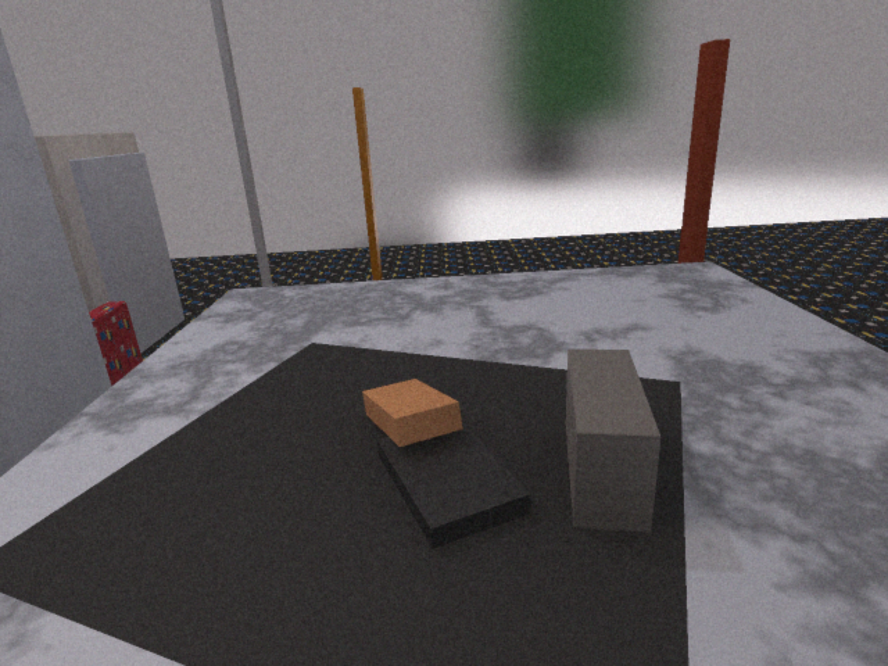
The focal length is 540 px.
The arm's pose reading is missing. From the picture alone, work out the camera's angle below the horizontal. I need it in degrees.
about 21°
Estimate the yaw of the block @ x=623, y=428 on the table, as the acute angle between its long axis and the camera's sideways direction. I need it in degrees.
about 81°
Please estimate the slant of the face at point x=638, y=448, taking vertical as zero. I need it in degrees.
about 0°
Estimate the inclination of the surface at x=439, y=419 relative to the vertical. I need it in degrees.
about 13°
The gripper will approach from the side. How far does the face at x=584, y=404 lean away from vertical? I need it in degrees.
about 90°
